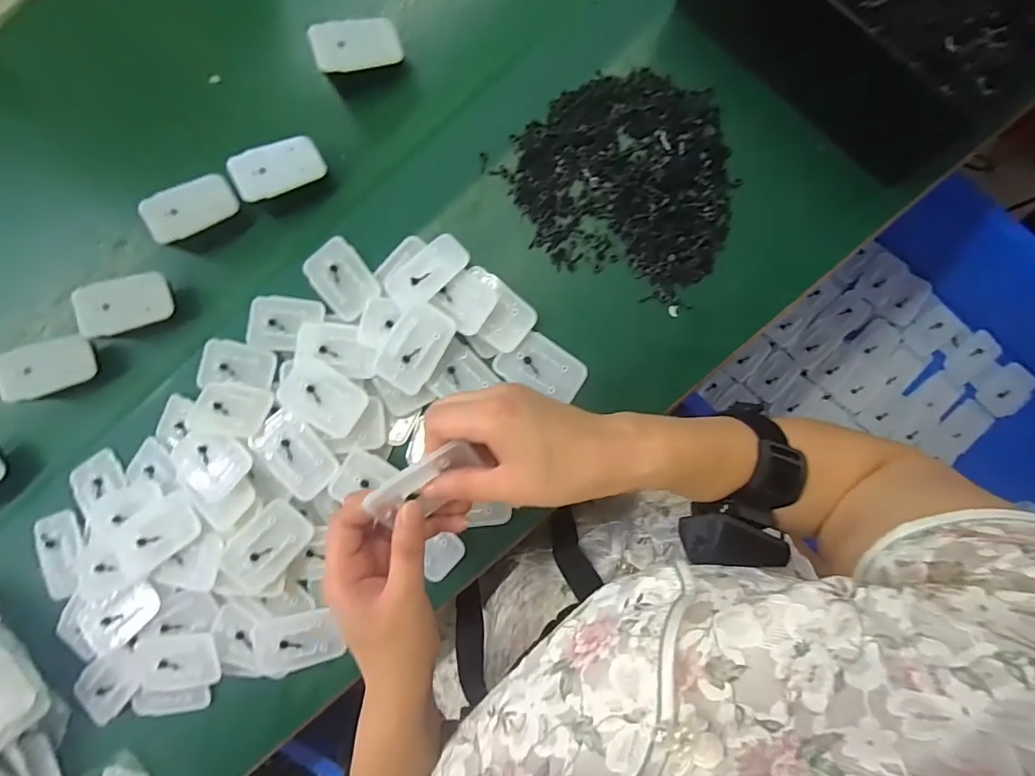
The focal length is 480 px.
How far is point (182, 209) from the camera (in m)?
0.40
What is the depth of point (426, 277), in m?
0.39
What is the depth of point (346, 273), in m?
0.40
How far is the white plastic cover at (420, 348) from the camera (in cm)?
37.8
